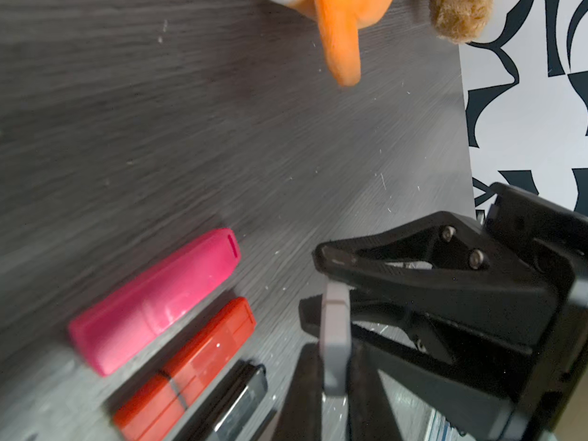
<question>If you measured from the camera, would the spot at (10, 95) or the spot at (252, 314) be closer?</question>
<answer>The spot at (10, 95).</answer>
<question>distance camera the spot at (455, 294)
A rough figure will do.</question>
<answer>10 centimetres.</answer>
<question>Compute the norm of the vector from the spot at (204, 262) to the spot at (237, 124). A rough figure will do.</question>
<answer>6 centimetres.</answer>
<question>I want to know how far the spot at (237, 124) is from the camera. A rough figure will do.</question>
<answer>14 centimetres.</answer>
